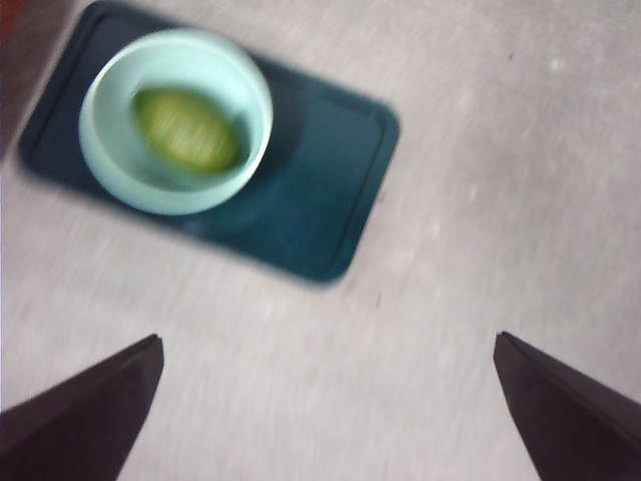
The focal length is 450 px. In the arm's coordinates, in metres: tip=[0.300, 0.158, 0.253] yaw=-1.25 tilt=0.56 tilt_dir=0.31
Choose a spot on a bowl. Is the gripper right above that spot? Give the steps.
Bowl: at (120, 179)
Going straight down, the gripper lands at: (325, 334)
Gap right in the picture ≈ -0.140 m
Gap up in the picture ≈ 0.102 m
Picture right, in the arm's axes = (cos(yaw), sin(yaw)) = (cos(-1.25), sin(-1.25)) = (0.315, -0.949)
Picture up, in the arm's axes = (-sin(yaw), cos(yaw)) = (0.949, 0.315)
Move = gap right × picture right + gap up × picture up = -0.140 × (0.315, -0.949) + 0.102 × (0.949, 0.315) = (0.053, 0.165) m
Target = tip + move = (0.300, 0.158) + (0.053, 0.165) = (0.353, 0.323) m
Length of the move = √(0.053² + 0.165²) = 0.173 m
Lined up (within 0.02 m)? 0.173 ≥ 0.02, so no
